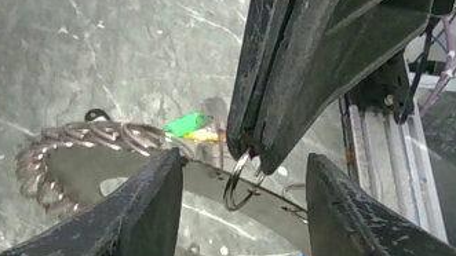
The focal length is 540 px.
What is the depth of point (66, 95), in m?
0.555
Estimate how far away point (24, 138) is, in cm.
51.9
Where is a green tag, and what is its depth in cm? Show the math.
Position in the image: (192, 121)
Endpoints: (169, 133), (205, 115)
Size in the image = √((205 - 169)² + (133 - 115)²) = 40 px
Actual size ≈ 4.2 cm
Depth = focal length · actual size / size in the image = 540 · 4.2 / 40 = 56.7 cm
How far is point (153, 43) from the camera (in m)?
0.619
